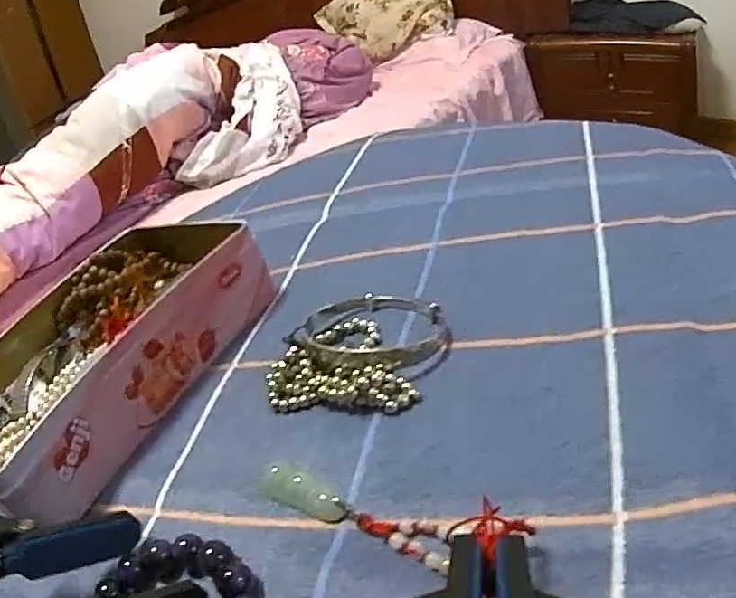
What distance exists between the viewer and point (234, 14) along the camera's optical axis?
217.9cm

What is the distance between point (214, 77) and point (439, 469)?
123.2 centimetres

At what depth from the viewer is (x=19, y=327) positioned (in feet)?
1.071

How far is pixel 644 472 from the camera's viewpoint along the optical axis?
153 millimetres

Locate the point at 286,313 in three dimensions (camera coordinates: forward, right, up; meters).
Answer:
(0.308, -0.046, -0.007)

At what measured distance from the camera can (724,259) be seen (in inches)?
8.83

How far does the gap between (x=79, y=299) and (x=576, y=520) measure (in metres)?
0.340

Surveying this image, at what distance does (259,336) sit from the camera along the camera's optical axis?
0.974 ft

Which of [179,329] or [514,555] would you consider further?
[179,329]

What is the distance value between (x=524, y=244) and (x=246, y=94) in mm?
1079

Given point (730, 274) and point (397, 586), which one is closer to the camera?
point (397, 586)

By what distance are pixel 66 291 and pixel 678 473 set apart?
382mm

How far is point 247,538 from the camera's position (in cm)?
18.7

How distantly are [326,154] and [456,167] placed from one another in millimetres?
144

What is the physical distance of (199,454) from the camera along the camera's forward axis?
0.235m

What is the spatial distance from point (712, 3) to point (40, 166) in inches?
79.33

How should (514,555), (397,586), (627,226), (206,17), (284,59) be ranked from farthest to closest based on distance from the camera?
(206,17) > (284,59) > (627,226) > (397,586) > (514,555)

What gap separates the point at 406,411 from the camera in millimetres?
215

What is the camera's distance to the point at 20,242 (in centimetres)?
92.2

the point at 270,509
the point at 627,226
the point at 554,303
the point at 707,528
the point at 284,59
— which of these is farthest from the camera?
the point at 284,59

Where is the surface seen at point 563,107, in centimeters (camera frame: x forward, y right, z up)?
(162.2, 58.5, 63.4)

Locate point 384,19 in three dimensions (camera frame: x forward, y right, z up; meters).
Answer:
(1.642, 0.012, 0.911)

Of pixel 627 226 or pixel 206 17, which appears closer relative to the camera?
pixel 627 226
